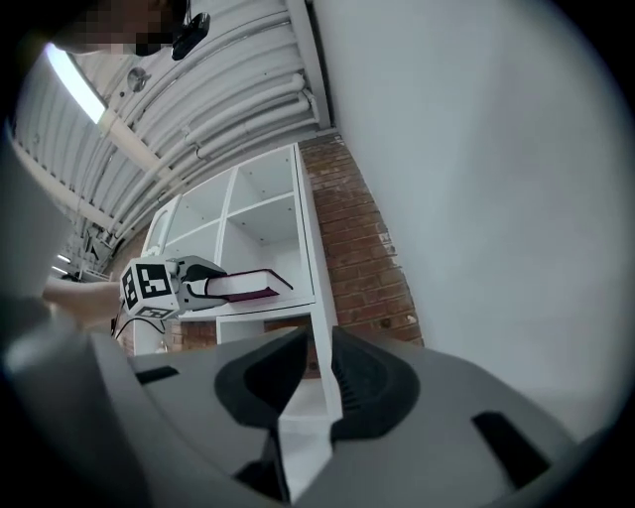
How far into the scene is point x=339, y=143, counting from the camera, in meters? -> roughly 1.008 meters
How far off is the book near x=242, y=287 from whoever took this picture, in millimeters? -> roughly 295 millimeters
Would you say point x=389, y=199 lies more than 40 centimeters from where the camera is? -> yes
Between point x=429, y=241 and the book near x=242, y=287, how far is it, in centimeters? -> roughly 49.7 centimeters
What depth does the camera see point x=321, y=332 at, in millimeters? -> roughly 287 millimeters
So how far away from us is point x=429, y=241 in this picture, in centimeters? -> roughly 37.8 centimeters
